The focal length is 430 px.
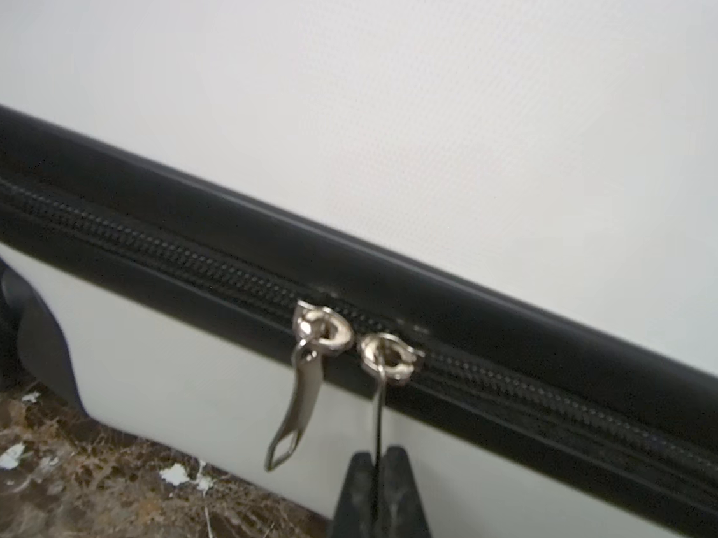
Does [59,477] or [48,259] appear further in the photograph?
[59,477]

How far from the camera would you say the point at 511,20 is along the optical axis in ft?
0.20

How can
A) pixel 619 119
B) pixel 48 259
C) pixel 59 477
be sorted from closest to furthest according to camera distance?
1. pixel 619 119
2. pixel 48 259
3. pixel 59 477

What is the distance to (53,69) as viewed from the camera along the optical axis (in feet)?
0.29

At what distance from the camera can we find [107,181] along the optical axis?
3.68 inches

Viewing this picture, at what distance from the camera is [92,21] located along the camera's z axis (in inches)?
3.18

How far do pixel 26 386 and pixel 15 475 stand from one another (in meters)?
0.04

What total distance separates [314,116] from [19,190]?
78mm

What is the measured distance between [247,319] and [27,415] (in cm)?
15.8

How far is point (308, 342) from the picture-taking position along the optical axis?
9.1 cm

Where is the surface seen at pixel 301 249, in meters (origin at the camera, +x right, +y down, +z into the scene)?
(-0.011, -0.004, 0.086)

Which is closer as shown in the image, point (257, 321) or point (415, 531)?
point (415, 531)

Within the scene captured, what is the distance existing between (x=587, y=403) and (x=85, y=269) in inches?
4.60

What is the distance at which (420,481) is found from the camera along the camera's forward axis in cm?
10.9

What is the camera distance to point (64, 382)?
14.5 cm

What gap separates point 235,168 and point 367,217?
28 millimetres

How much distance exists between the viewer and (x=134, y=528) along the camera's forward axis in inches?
6.83

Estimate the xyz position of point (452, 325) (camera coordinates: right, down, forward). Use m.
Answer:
(0.018, 0.010, 0.083)

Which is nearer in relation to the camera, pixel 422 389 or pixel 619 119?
pixel 619 119

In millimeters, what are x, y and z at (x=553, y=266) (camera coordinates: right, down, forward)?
(34, -1, 72)

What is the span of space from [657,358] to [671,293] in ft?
0.04

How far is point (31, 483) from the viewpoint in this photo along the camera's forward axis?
0.585 ft

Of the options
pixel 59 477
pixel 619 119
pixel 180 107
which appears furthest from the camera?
pixel 59 477
